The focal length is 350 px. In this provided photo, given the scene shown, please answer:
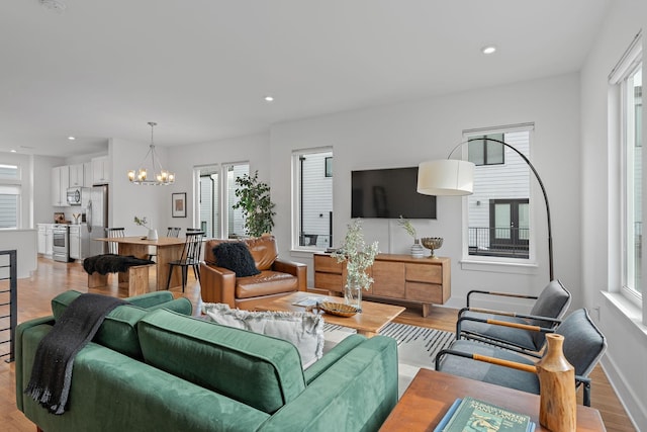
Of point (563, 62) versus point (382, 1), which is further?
point (563, 62)

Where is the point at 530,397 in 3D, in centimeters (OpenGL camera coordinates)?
(72, -63, -122)

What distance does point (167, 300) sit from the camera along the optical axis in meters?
2.21

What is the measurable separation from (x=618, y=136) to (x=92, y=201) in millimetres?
8940

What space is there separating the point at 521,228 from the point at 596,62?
1874 millimetres

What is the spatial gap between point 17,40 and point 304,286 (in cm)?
377

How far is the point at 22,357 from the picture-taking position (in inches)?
70.5

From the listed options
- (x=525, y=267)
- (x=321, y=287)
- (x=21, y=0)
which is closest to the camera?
(x=21, y=0)

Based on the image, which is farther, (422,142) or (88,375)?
(422,142)

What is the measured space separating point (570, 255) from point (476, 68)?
2308 mm

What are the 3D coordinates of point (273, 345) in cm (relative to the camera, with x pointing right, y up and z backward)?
(-16, -41, -112)

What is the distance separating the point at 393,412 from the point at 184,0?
2.91 metres

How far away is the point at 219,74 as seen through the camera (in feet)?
12.9

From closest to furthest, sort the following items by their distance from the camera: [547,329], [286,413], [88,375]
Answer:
1. [286,413]
2. [88,375]
3. [547,329]

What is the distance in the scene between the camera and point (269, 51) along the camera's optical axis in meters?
3.37

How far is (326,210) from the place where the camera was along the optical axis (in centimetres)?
578

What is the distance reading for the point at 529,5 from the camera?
265 centimetres

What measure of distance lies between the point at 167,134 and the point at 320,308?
5.51m

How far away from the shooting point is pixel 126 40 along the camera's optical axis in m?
3.14

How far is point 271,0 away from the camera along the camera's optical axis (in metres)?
2.57

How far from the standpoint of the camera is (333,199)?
5484 millimetres

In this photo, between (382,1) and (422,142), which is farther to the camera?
(422,142)

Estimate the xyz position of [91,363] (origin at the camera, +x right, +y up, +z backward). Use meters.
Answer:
(-0.90, -0.57, -1.36)
